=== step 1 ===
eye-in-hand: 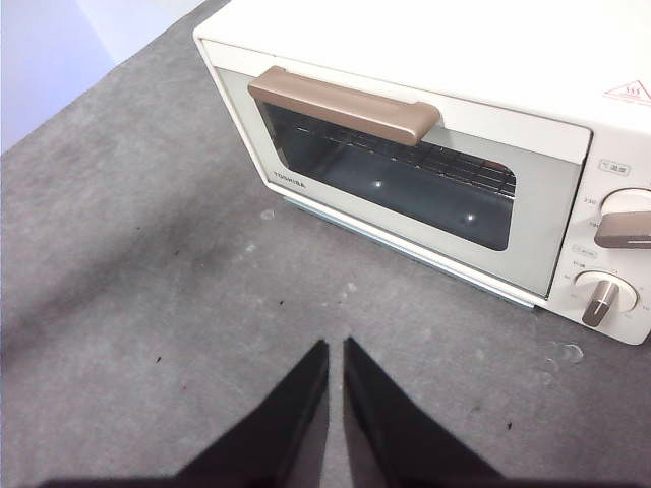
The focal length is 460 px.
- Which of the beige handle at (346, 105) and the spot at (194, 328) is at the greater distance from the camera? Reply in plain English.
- the spot at (194, 328)
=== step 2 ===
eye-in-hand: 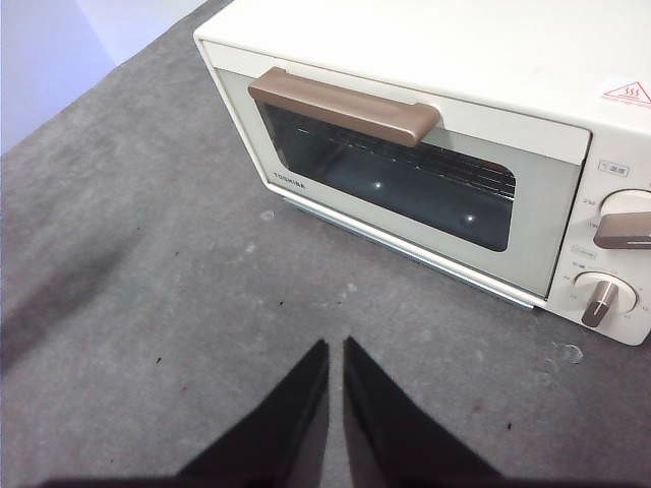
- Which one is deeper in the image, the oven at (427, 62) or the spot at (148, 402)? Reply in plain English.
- The spot at (148, 402) is more distant.
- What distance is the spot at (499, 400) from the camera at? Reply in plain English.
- Its depth is about 340 mm.
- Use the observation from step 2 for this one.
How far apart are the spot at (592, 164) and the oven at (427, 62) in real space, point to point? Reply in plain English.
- About 109 mm, straight-line.
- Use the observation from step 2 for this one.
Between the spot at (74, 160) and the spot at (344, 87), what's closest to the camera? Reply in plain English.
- Going with the spot at (344, 87).
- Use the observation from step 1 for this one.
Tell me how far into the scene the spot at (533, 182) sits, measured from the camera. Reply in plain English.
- I'd say 265 mm.
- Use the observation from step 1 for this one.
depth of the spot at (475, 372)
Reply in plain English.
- Looks like 355 mm.
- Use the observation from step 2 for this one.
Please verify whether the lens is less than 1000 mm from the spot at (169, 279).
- yes
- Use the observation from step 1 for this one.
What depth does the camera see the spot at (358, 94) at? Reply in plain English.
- It's 291 mm away.
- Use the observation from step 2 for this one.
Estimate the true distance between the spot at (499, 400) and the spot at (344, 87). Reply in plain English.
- About 250 mm apart.
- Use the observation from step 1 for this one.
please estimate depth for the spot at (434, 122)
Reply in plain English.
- The depth is 267 mm.
